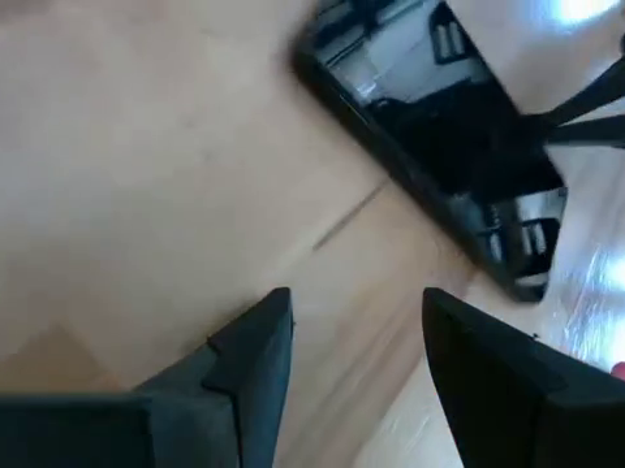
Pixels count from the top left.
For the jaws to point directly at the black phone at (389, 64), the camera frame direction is up.
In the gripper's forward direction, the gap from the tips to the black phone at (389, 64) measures 57 millimetres.
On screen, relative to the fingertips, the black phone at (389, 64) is higher.
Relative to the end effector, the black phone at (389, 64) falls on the right.
